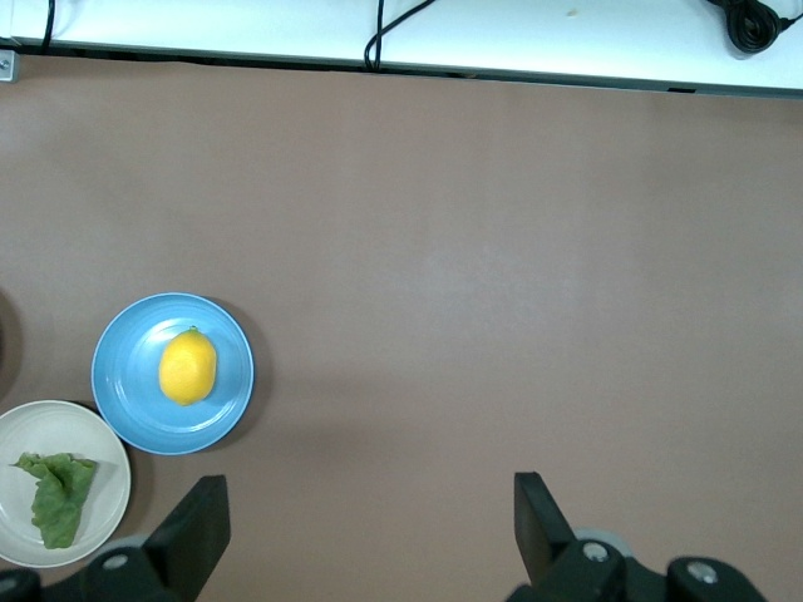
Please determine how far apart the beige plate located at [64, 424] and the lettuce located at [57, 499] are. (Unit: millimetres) approximately 89 mm
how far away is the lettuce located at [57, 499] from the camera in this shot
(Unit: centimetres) approximately 58.1 cm
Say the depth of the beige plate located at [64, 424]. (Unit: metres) approximately 0.605 m
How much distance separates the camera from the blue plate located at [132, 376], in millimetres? approximately 611 mm
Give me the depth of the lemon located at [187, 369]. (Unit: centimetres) approximately 55.6 cm
